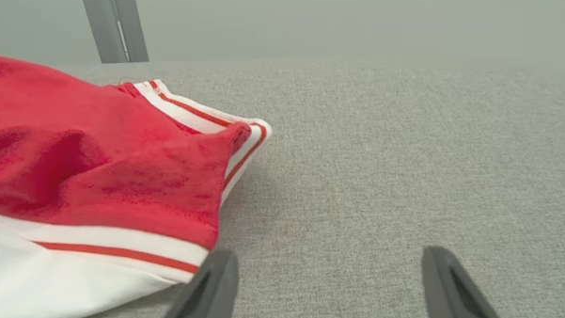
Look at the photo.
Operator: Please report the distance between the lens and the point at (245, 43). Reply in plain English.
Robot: 0.769 meters from the camera.
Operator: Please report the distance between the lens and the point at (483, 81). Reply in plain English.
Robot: 0.395 meters from the camera.
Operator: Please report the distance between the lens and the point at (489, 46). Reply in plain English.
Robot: 0.776 meters from the camera.
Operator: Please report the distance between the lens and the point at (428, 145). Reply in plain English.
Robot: 0.297 meters from the camera.
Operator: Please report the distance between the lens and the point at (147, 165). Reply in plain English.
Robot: 0.205 meters from the camera.
